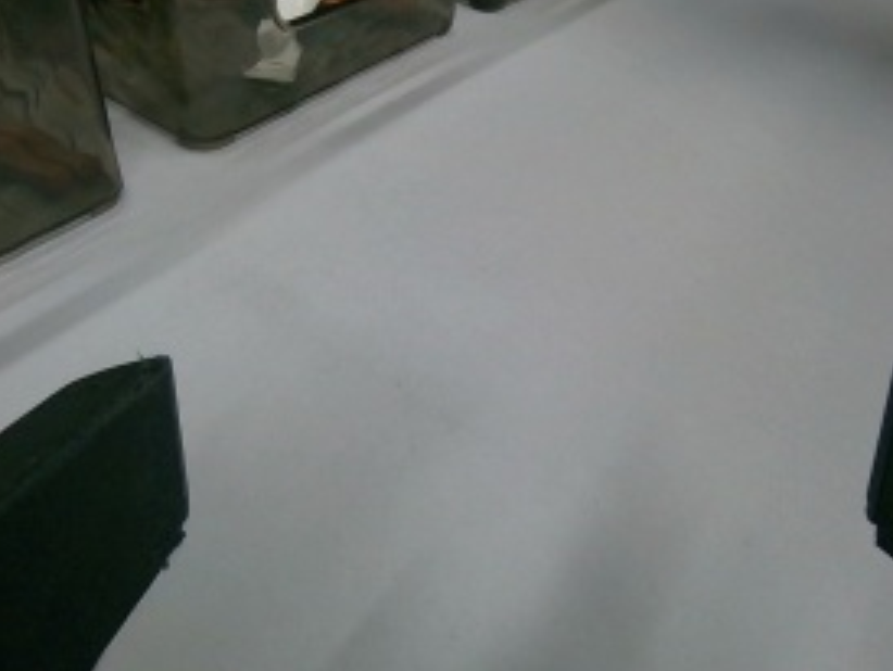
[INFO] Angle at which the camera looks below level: 47°
